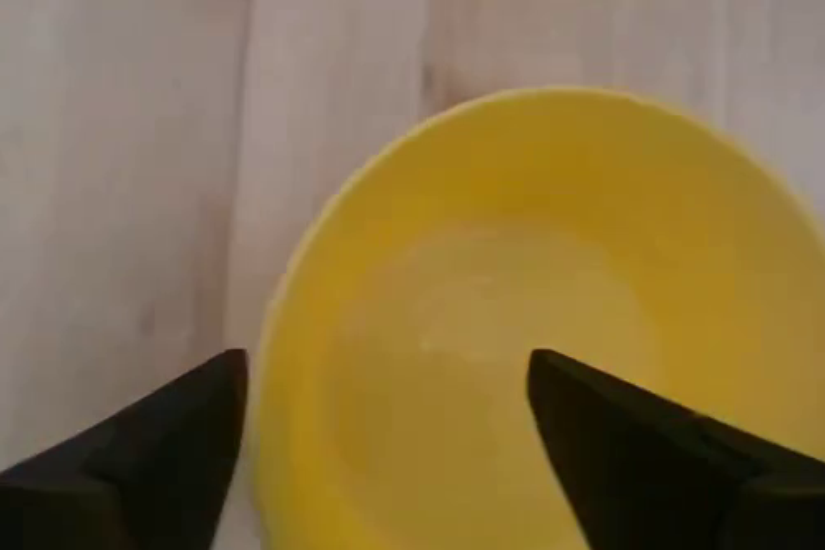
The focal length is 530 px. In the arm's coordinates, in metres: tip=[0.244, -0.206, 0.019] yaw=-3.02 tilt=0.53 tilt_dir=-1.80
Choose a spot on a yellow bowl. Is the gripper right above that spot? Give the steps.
Yellow bowl: at (563, 224)
Spot straight below the gripper: (369, 375)
Gap right in the image ≈ 0.046 m
Gap up in the image ≈ 0.036 m
Image right, in the arm's axes = (cos(yaw), sin(yaw)) = (cos(-3.02), sin(-3.02)) = (-0.993, -0.121)
Image up, in the arm's axes = (-sin(yaw), cos(yaw)) = (0.121, -0.993)
Move = gap right · image right + gap up · image up = 0.046 · (-0.993, -0.121) + 0.036 · (0.121, -0.993) = (-0.041, -0.041) m
Target = tip + move = (0.244, -0.206) + (-0.041, -0.041) = (0.203, -0.247) m
Distance to move = √((-0.041)² + (-0.041)²) = 0.058 m
Lined up (within 0.02 m)? 0.058 ≥ 0.02, so no
